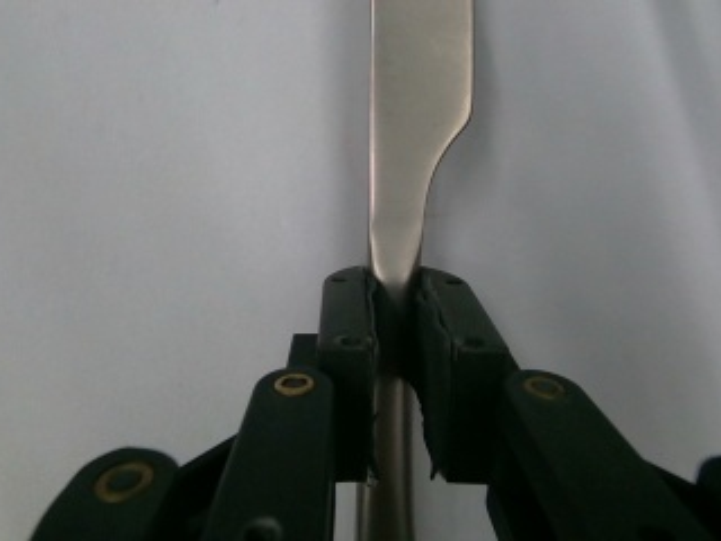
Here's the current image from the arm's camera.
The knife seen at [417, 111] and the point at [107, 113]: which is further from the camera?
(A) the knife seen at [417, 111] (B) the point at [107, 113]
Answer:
(B) the point at [107, 113]
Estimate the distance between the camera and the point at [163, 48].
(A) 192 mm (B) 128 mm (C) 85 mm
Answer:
(B) 128 mm
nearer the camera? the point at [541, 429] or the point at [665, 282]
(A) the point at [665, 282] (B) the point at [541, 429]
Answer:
(B) the point at [541, 429]
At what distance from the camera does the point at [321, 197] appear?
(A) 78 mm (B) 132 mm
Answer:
(B) 132 mm
